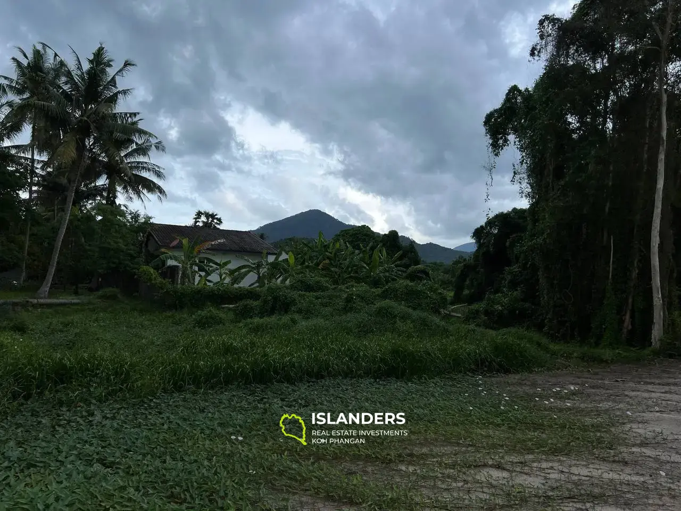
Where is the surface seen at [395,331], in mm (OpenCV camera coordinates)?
(1164, 1602, 10445)

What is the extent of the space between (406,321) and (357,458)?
24.5ft

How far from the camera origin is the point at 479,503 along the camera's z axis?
3.01m

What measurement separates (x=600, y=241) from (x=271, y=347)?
9.18 metres

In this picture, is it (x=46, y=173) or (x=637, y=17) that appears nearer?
(x=637, y=17)

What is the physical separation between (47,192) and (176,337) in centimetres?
2153

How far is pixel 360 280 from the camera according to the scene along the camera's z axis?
1836cm

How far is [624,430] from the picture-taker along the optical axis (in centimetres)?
479

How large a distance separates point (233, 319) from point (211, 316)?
3.34 feet

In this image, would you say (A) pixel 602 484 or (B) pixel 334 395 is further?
(B) pixel 334 395

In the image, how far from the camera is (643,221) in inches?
455

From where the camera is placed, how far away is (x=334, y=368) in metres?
6.71

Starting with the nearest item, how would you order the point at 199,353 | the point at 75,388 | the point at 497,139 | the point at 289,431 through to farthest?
the point at 289,431 < the point at 75,388 < the point at 199,353 < the point at 497,139

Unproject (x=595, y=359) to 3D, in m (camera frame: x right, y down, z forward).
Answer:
(5.13, 2.08, 9.94)

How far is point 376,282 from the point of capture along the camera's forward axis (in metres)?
18.0

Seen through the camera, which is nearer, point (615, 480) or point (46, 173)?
point (615, 480)

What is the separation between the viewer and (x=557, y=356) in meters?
9.88

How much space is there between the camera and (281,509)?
2865 millimetres

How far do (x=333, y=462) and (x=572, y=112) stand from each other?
39.8ft

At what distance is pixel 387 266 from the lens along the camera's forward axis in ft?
62.4

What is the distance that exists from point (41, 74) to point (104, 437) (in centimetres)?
1973

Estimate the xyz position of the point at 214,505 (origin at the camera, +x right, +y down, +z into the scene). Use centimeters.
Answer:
(-72, 143, 283)

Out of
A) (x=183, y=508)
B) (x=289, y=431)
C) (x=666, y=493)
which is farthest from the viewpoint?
(x=289, y=431)
